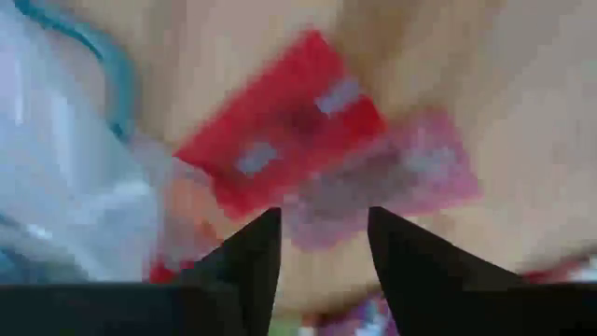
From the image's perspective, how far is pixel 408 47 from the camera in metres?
0.136

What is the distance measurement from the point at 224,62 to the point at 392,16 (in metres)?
0.082

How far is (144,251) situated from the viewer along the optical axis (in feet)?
0.691

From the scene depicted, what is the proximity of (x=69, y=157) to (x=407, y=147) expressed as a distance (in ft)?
0.610

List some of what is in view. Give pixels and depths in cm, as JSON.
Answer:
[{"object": "red candy", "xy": [284, 135], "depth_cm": 16.2}, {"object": "pink candy", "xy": [396, 182], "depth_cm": 16.5}]

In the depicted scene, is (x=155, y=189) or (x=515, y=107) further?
(x=155, y=189)

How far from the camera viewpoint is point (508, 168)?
153 mm

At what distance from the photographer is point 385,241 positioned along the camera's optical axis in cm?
9.0

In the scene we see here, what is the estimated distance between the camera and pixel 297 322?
0.228 metres

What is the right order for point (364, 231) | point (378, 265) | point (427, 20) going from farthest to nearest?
1. point (364, 231)
2. point (427, 20)
3. point (378, 265)

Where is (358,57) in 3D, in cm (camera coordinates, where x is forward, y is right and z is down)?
(14.1, 2.7, -5.3)

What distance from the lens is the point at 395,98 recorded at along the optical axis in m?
0.146

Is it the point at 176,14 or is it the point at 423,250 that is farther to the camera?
the point at 176,14

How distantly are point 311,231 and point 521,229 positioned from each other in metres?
0.119

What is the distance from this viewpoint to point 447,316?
61mm

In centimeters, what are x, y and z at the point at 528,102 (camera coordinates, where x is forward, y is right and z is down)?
(13.8, 10.5, -3.1)

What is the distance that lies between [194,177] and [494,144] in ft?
0.541

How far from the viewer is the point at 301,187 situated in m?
0.174
